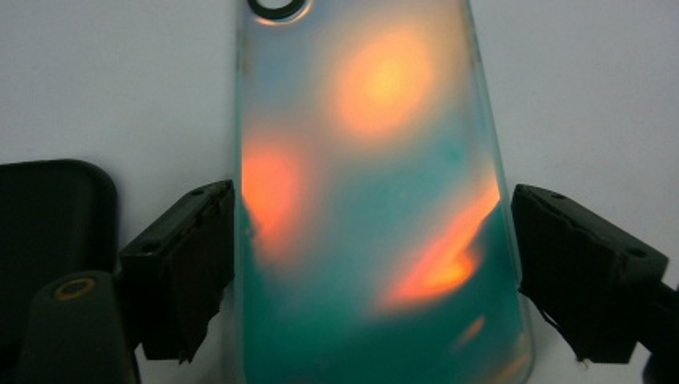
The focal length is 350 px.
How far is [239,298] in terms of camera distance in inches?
3.21

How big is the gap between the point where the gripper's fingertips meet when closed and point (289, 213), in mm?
35

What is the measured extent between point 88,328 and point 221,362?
42 millimetres

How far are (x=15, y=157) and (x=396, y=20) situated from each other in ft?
0.419

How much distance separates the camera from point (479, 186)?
8.9cm

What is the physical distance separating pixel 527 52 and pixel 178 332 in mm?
128

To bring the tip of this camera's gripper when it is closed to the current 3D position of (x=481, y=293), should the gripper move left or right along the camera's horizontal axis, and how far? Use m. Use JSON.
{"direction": "right", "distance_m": 0.023}

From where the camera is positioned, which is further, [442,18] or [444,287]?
[442,18]

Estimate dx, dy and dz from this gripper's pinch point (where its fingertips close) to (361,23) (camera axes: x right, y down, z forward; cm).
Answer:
(-0.2, -6.4, 0.3)

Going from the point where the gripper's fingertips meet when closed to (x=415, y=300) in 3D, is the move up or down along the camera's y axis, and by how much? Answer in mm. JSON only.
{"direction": "down", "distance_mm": 17}

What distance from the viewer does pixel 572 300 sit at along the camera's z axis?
6.6 centimetres

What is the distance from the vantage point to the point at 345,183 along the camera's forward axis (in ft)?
0.291

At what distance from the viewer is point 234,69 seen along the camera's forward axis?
113 millimetres

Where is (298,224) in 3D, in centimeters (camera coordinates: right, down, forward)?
(-1.0, 0.8, 8.6)

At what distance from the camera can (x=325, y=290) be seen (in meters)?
0.081

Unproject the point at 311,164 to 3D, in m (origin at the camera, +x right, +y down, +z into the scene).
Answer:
(-0.007, -0.007, 0.091)

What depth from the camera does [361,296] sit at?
8.0 cm

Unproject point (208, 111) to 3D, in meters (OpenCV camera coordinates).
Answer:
(-0.041, -0.026, 0.109)

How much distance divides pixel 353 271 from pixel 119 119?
88mm

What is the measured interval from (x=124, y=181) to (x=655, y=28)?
0.181 m

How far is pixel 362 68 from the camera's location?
11.2 centimetres

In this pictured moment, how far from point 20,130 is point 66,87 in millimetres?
19

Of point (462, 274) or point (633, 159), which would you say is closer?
point (462, 274)

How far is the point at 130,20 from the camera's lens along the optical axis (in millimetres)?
118

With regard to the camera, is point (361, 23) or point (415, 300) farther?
point (361, 23)
